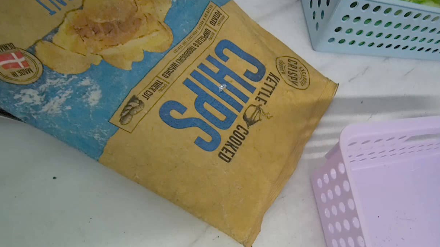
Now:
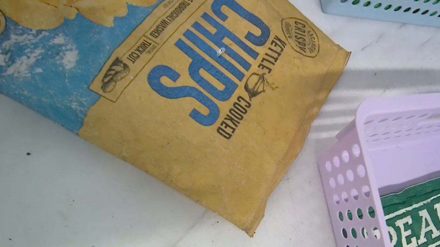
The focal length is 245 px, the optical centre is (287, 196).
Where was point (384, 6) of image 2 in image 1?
[367, 44]
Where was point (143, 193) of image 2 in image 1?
[151, 211]
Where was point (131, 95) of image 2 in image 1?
[145, 127]
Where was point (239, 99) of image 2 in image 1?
[238, 127]
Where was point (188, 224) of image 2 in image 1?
[192, 238]
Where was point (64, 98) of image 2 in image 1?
[88, 130]
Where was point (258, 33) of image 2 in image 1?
[255, 71]
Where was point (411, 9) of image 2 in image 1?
[392, 46]
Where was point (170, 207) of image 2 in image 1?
[176, 223]
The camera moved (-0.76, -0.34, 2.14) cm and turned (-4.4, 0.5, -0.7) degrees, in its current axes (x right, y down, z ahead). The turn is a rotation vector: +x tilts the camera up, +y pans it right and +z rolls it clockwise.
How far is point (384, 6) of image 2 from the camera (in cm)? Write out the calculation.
Match in image 1: (367, 44)
Lens distortion: small, but non-square pixels can throw off triangulation
Estimated depth ≈ 27.0 cm
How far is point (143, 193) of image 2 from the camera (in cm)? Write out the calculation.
Match in image 1: (151, 211)
Lens distortion: small
Corrected for the turn = (151, 211) rotated by (4.4, -0.5, 0.7) degrees = (148, 191)
Shift in x = 148 - 143 = 5 px, too small to triangulate
Estimated depth ≈ 18.4 cm
